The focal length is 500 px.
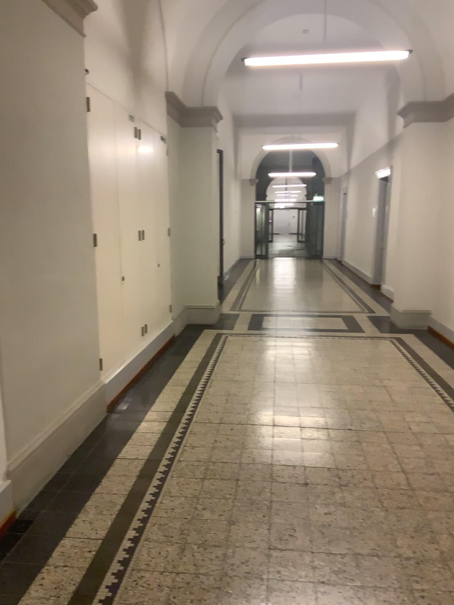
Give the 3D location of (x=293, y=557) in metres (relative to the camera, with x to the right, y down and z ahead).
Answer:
(0.31, 1.19, 2.28)

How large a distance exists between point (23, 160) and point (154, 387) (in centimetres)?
248

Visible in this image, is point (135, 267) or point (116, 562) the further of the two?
point (135, 267)

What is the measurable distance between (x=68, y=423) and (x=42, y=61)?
218 cm

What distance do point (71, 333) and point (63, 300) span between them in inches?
10.0

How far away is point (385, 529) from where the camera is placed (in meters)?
2.48

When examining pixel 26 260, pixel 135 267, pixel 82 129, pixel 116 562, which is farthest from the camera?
pixel 135 267

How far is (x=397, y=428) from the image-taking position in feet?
12.0

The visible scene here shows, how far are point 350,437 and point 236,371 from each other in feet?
5.49

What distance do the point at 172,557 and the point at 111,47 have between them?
3729 mm

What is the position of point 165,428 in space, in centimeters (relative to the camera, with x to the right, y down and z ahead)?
(-45, 97, 369)

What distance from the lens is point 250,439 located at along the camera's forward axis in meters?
3.50

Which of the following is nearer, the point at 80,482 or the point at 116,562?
the point at 116,562

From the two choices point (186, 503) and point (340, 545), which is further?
point (186, 503)

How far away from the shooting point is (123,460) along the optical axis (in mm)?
3182

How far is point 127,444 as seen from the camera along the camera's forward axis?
3408mm

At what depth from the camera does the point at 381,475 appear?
3008 mm

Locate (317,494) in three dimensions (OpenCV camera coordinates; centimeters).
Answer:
(51, 111, 280)

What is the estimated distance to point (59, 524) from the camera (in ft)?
8.26

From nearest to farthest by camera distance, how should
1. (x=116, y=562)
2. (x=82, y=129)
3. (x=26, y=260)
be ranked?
(x=116, y=562), (x=26, y=260), (x=82, y=129)

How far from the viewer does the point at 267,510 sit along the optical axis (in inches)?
104

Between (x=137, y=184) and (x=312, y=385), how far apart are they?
2.50 meters

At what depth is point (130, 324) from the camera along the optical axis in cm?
469
